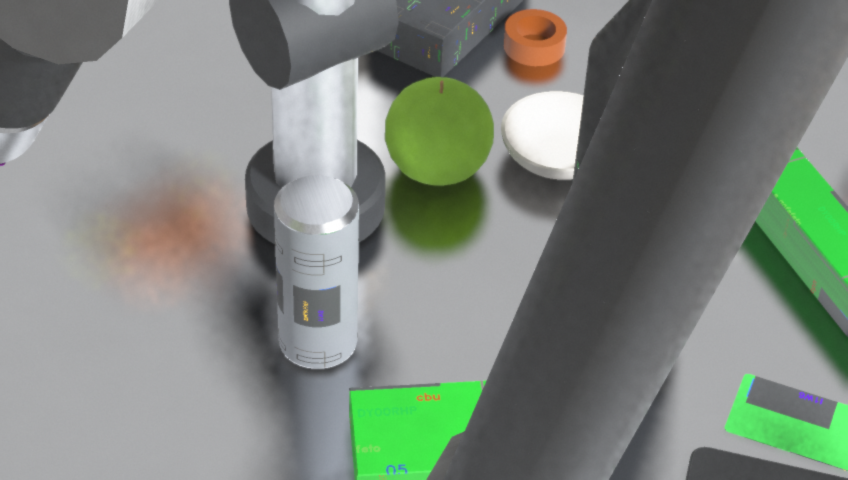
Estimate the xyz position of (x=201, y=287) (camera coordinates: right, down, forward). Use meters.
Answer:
(-0.155, 0.033, 1.251)

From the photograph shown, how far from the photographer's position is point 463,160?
1.29 meters

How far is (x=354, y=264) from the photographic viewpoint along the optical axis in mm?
1149

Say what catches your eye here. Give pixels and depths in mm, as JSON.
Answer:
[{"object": "box", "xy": [406, 426], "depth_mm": 1134}]

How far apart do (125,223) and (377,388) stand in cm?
25.4

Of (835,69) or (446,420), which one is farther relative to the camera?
(446,420)

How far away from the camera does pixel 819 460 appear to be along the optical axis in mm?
1160

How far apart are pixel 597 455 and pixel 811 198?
53.8 centimetres

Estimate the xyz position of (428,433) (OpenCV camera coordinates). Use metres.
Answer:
(0.003, 0.122, 1.131)

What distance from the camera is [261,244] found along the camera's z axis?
1.28 meters

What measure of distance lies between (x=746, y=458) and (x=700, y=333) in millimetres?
116

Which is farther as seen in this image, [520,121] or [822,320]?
[520,121]

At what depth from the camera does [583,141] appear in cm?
110.8

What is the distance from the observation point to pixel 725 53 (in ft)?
2.00

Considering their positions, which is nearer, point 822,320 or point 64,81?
point 64,81

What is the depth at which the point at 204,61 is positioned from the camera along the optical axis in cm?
142.6

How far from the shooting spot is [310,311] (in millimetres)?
1157

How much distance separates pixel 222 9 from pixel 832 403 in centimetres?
59.8
